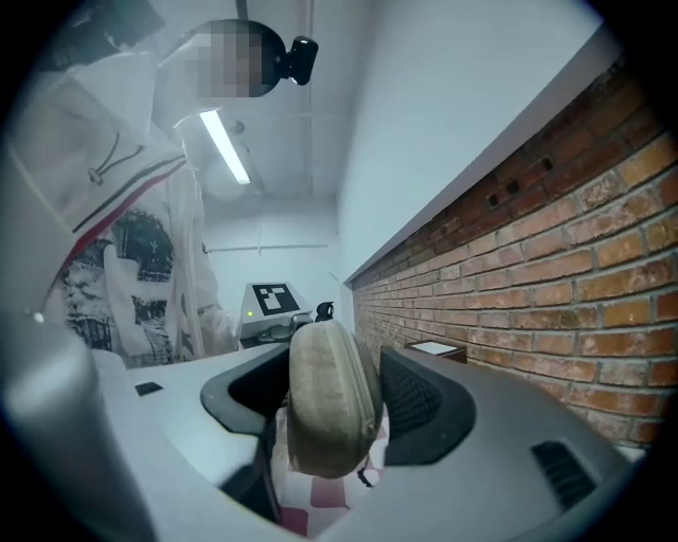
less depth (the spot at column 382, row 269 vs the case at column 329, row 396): The case at column 329, row 396.
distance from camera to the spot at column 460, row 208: 48.7 centimeters.
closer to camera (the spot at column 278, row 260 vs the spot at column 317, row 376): The spot at column 317, row 376.
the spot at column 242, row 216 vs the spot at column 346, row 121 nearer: The spot at column 346, row 121.
